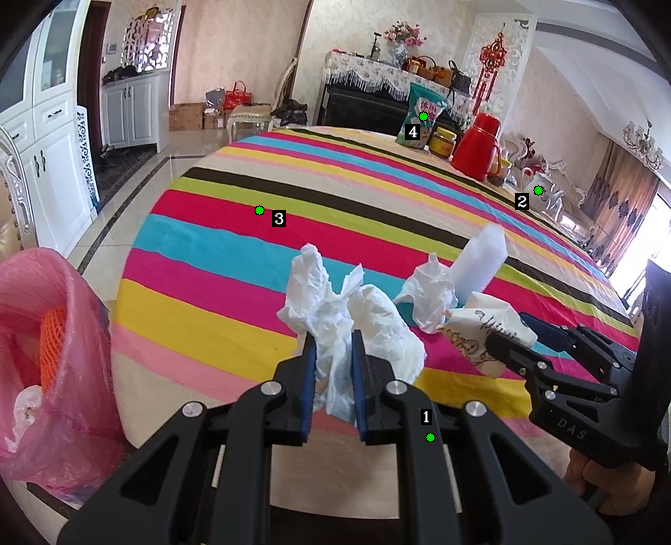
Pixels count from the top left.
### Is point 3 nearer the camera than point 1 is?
No

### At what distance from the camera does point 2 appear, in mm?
Roughly 681 mm

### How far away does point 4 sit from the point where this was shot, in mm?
Roughly 705 mm

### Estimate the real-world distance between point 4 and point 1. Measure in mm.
Roughly 909 mm

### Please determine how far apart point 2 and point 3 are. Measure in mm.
Roughly 943 mm

